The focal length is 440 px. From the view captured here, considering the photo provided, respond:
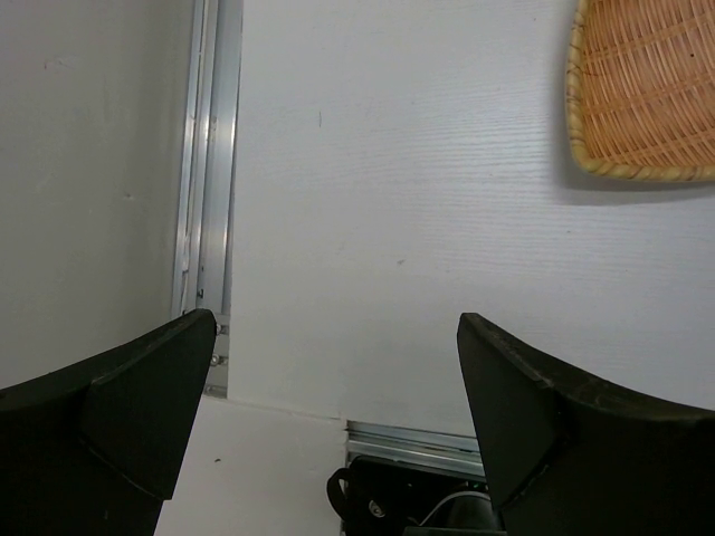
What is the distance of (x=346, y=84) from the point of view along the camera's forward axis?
367 mm

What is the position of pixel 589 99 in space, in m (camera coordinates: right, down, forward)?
(0.160, -0.115, 0.289)

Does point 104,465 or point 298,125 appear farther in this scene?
point 298,125

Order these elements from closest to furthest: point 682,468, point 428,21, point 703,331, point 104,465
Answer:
point 682,468 < point 104,465 < point 703,331 < point 428,21

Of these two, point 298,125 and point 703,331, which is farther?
point 298,125

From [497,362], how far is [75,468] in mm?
92

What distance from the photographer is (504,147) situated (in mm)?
331

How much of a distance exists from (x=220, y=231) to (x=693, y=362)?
1.285ft

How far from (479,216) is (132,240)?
1.030ft

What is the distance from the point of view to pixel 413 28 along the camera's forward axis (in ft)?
1.154

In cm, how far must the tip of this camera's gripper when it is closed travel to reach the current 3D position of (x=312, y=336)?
22.7

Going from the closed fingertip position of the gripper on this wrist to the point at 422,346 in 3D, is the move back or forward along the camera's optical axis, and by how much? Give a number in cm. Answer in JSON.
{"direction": "forward", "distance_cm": 19.6}

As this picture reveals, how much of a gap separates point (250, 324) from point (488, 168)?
237 mm

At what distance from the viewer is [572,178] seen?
1.041 ft

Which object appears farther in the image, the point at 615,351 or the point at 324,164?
the point at 324,164

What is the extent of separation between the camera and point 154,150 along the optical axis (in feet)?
1.408

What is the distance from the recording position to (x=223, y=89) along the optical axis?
0.420 m

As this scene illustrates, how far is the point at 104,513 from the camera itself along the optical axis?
0.086 metres

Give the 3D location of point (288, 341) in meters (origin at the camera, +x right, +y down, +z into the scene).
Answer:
(-0.052, 0.059, 0.378)

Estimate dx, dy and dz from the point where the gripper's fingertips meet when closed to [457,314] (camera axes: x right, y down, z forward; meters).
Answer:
(0.089, 0.016, 0.189)

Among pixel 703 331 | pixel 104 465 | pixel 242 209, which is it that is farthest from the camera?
pixel 242 209

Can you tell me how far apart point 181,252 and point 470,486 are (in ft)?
1.109

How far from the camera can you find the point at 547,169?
322mm

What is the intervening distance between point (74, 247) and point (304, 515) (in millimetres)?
292

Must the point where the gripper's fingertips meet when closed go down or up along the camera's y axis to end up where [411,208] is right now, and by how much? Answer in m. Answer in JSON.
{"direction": "up", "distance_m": 0.068}

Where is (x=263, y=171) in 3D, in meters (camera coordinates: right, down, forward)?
(-0.076, -0.089, 0.389)

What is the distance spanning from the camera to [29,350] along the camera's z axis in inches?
12.79
